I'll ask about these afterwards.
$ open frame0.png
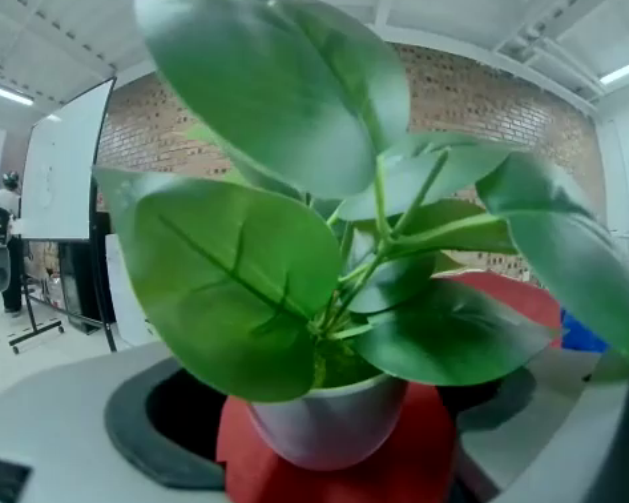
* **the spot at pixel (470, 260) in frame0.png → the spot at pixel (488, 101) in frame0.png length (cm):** 165
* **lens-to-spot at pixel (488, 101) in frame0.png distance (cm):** 127
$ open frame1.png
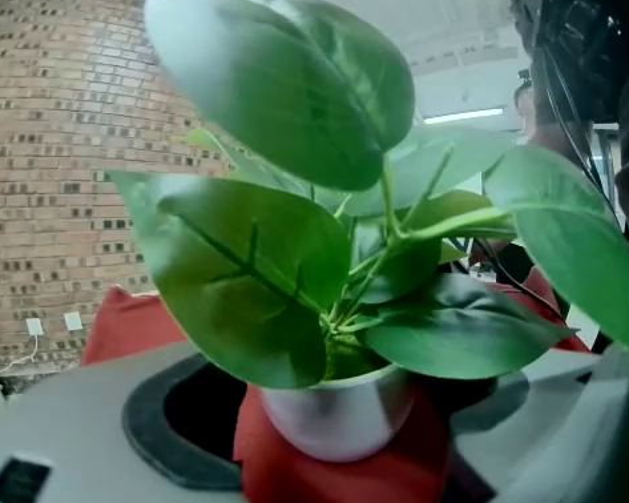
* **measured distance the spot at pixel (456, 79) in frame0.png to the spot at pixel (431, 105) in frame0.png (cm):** 53
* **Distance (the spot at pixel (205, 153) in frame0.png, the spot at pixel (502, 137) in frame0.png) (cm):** 280
